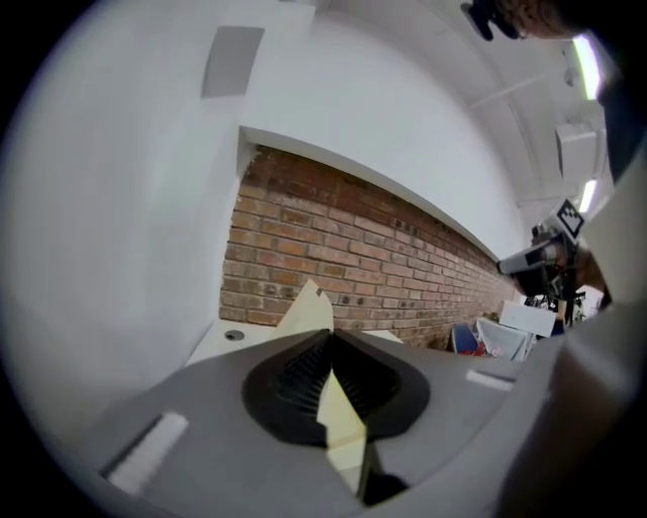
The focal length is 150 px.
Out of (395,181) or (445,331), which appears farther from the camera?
(445,331)

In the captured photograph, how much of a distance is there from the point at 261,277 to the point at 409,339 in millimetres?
953

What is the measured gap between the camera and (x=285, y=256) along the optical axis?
0.566 m

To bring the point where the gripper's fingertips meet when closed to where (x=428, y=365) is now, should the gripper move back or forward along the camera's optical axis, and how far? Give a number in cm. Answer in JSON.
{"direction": "back", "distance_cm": 5.9}

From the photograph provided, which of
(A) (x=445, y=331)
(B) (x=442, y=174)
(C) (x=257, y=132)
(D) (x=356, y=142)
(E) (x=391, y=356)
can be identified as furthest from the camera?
(A) (x=445, y=331)

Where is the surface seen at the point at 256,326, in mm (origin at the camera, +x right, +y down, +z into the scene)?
(-276, 272, 535)

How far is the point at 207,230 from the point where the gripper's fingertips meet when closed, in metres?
0.470

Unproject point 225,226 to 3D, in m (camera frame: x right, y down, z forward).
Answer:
(-0.358, -0.113, 0.475)

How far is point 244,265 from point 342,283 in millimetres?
406

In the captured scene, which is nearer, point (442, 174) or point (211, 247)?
point (211, 247)

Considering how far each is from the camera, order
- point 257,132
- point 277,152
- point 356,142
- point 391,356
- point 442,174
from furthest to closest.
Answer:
point 442,174, point 277,152, point 356,142, point 257,132, point 391,356

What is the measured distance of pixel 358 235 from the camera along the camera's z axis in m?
0.659

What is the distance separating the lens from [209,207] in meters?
0.364

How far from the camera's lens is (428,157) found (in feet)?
1.866

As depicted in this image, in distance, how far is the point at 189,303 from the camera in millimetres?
336

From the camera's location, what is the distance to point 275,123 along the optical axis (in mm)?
366

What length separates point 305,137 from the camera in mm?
401

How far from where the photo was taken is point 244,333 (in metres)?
0.467

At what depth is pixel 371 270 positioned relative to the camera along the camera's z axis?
0.693 meters

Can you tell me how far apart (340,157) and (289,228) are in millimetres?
317

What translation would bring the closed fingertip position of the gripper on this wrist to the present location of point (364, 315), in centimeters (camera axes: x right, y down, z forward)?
(18.1, 22.8, 58.7)

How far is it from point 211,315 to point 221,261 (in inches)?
8.03

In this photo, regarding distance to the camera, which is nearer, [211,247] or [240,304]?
[211,247]

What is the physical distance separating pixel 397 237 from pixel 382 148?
430 millimetres

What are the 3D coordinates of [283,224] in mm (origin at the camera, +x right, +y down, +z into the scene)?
(-162, -129, 556)

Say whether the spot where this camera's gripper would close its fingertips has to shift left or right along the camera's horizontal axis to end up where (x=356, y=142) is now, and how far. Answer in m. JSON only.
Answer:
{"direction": "right", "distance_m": 0.100}

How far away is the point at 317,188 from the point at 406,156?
41.2 cm
